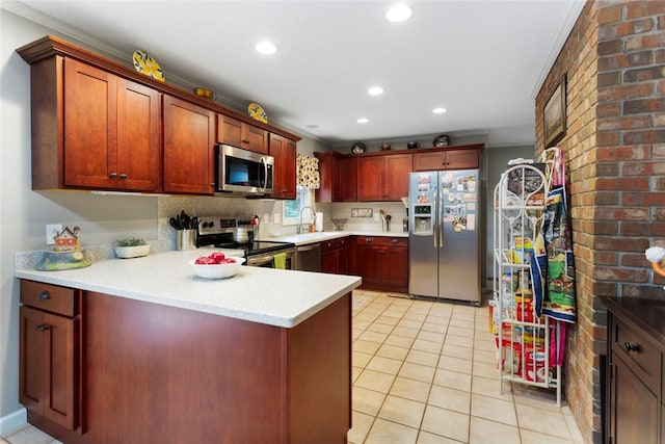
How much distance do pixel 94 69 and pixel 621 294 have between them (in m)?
3.19

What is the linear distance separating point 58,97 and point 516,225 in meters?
3.16

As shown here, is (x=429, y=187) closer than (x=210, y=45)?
No

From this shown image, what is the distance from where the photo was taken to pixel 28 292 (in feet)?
6.01

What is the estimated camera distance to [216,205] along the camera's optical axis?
129 inches

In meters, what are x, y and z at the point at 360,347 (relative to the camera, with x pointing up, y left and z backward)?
(-1.19, -0.26, -2.96)

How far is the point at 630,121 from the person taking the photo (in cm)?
153

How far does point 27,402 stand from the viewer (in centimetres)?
186

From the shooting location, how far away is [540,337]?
222 cm

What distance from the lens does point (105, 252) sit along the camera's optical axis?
7.46 ft

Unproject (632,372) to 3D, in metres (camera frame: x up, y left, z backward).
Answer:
(-0.60, -1.19, -1.25)

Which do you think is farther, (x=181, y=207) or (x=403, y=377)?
(x=181, y=207)

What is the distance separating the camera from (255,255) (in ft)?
9.16

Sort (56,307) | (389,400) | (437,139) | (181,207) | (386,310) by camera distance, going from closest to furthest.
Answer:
1. (56,307)
2. (389,400)
3. (181,207)
4. (386,310)
5. (437,139)

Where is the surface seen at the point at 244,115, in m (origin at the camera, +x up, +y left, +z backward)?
(1.04, 0.86, -3.08)

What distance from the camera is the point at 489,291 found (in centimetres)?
496

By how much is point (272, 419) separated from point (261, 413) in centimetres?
5

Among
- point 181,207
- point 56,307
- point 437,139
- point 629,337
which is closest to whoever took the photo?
point 629,337

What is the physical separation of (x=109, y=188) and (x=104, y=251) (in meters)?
0.54

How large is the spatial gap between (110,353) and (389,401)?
5.54ft

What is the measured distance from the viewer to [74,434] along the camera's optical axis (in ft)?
5.61

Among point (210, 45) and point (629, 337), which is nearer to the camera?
point (629, 337)

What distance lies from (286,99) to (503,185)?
2349 mm
